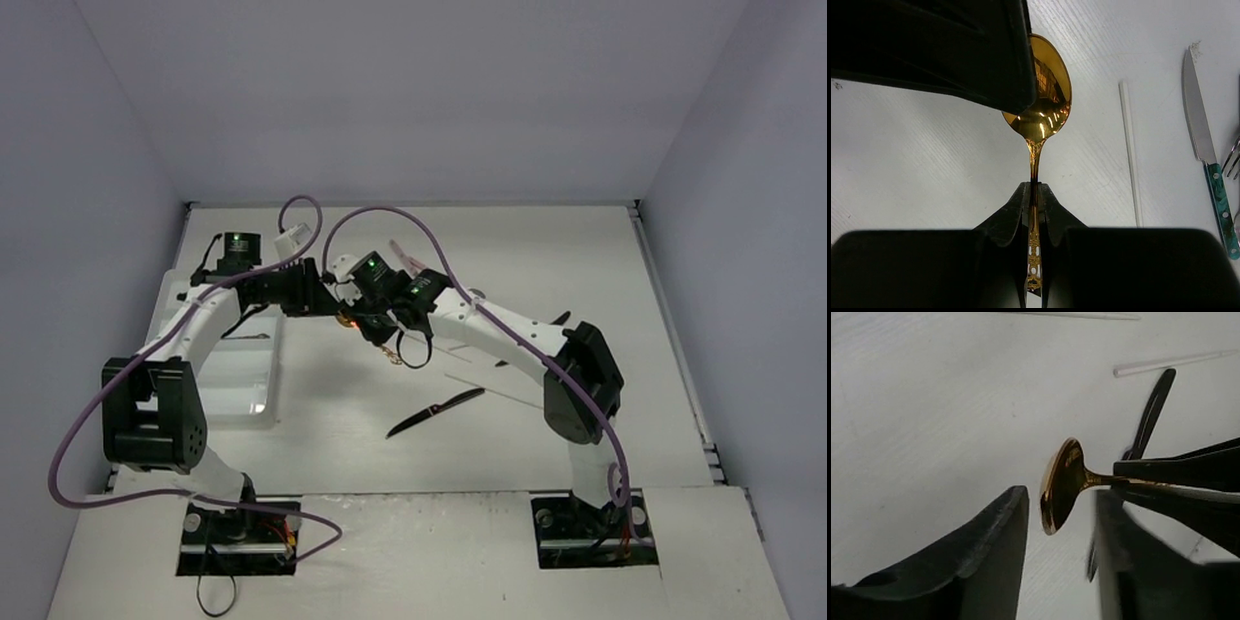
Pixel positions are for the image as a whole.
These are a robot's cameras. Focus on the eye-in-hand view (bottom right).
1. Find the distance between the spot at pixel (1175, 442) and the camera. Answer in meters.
0.446
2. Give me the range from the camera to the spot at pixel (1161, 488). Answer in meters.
0.186
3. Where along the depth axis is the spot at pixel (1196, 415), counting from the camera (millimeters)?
466
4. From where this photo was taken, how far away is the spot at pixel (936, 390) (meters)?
0.275
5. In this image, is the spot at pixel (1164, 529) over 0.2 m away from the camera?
Yes
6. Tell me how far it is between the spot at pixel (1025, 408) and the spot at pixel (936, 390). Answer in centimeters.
6.9
